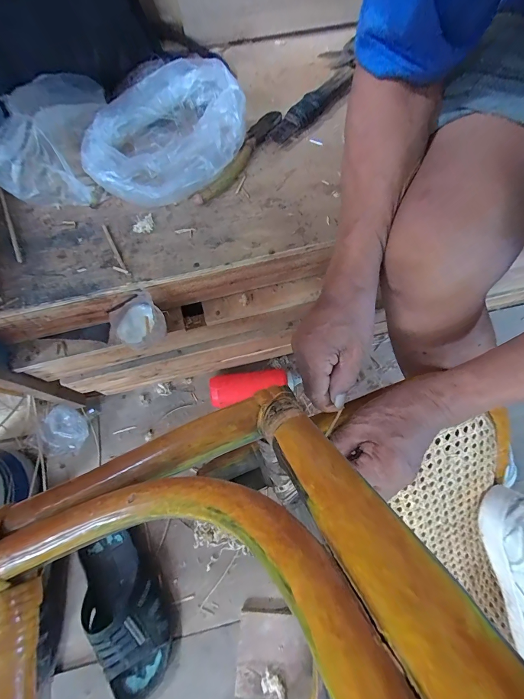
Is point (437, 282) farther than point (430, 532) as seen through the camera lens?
No

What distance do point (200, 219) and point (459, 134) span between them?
25.9 centimetres

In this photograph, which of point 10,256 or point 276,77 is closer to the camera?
point 10,256

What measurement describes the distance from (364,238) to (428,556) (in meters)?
0.240

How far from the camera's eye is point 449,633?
0.290 feet

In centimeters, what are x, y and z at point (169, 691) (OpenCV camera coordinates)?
(-13.1, 48.5, 44.6)

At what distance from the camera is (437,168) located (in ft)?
0.898

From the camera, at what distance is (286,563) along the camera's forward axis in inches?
4.97

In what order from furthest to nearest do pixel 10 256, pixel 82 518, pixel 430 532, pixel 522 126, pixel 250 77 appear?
pixel 250 77 > pixel 430 532 > pixel 10 256 > pixel 522 126 > pixel 82 518

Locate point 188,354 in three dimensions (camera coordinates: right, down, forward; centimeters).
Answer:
(-10.5, 0.7, 44.8)

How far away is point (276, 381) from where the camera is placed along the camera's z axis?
1.824 feet

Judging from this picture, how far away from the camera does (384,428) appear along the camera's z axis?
0.266 meters

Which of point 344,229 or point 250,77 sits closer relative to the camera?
point 344,229

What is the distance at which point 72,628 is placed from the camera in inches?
18.52

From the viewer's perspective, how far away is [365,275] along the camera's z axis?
273 millimetres

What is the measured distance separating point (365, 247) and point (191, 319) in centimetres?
22.5

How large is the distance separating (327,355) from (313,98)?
351 mm

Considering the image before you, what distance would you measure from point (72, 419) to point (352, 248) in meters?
0.520

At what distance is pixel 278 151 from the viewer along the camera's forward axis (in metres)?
0.391

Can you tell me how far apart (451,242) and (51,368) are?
45.4cm

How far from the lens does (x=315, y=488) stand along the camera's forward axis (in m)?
0.152

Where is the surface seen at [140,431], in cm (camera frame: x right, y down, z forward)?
(-21.6, 14.5, 56.0)

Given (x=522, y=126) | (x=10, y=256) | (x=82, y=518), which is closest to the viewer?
(x=82, y=518)
